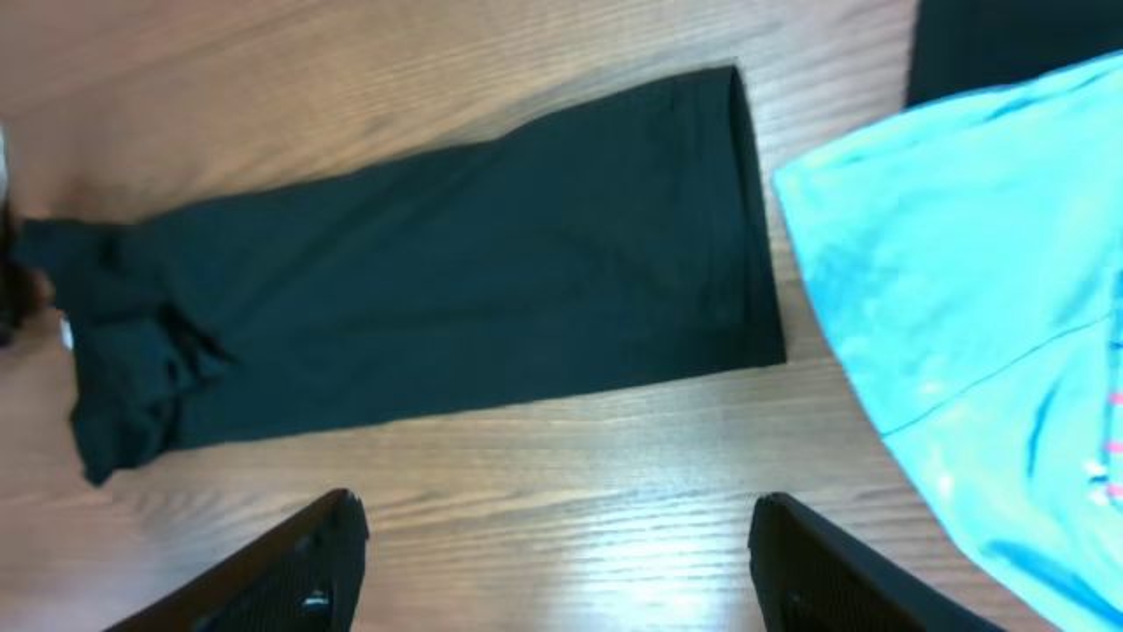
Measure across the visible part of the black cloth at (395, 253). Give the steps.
True size ~ 18.7 cm
Edge pixels: (380, 165), (423, 414)
Apparent size = sqrt((423 - 380)**2 + (414 - 165)**2) = 253 px
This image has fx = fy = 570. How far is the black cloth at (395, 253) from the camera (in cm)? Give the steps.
Distance = focal length * true size / apparent size = 570 * 18.7 / 253 = 42.1 cm
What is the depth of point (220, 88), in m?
0.445
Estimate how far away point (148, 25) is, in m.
0.457
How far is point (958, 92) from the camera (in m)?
0.296
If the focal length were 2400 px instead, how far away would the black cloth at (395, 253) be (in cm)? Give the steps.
Distance = focal length * true size / apparent size = 2400 * 18.7 / 253 = 177.4 cm
